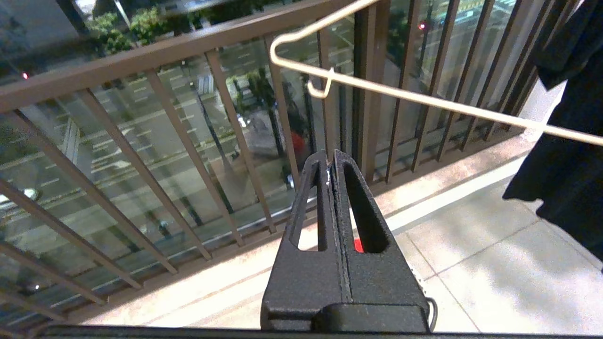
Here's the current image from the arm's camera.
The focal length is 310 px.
Estimate how far point column 149, row 107 lies from point column 181, row 165 in the physical scene. Use cm. Roughly is fine. Just the number.
Answer: 20
Find how much deeper point column 261, row 230 is than point column 378, row 21 in this image. Use cm. Roughly is fine. Just the number.
Answer: 45
Estimate depth: point column 570, row 274. Use cm. Roughly is fine. Just the number.
Answer: 129
What depth does the camera see point column 143, row 140 at? Use cm. Roughly is fine. Just the number.
Answer: 73
Taking 82 cm as the threshold, is point column 524, row 81 beyond it from the camera?
Answer: yes
Please determine whether point column 149, row 107 is closer to the camera than point column 181, row 165.
Answer: yes
